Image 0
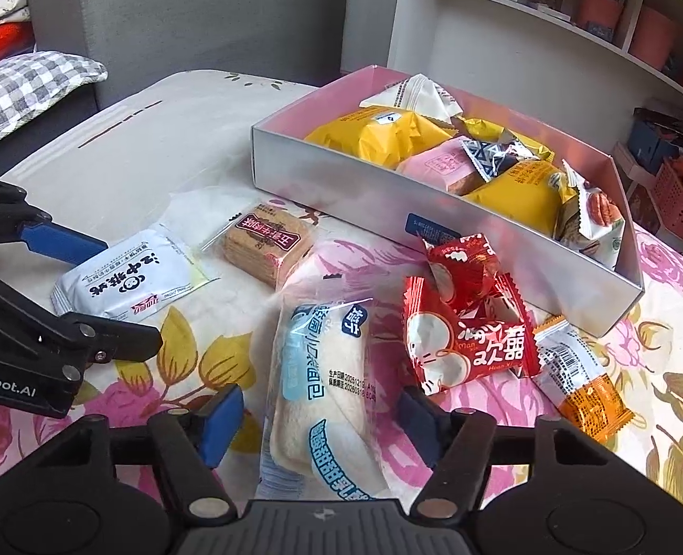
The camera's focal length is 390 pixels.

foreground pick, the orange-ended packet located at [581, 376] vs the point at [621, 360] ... the orange-ended packet located at [581, 376]
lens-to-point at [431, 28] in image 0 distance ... 0.870 m
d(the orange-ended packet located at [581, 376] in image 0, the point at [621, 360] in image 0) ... 0.059 m
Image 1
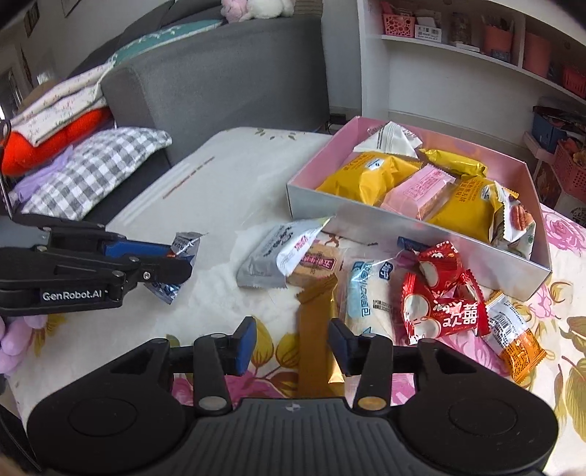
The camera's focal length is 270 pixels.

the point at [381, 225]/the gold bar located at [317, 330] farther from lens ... the point at [381, 225]
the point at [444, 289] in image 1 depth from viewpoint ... 0.169 m
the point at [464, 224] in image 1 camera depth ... 0.204 m
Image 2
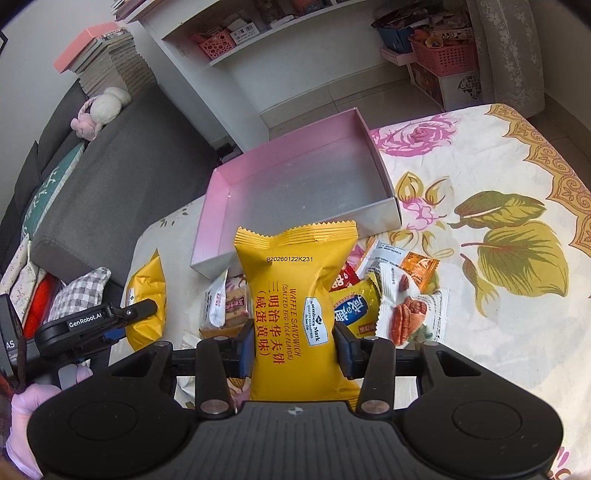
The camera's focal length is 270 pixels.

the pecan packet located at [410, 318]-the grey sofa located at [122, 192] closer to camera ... the pecan packet
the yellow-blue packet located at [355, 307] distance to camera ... 0.231 m
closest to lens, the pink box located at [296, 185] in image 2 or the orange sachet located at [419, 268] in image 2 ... the orange sachet
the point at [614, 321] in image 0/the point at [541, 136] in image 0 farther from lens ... the point at [541, 136] in image 0
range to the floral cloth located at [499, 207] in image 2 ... 0.231 m
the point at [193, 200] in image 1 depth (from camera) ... 0.334 m
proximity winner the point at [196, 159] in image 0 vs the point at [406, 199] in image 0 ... the point at [406, 199] in image 0
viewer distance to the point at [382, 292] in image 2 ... 0.192 m
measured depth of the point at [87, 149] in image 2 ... 0.558 m
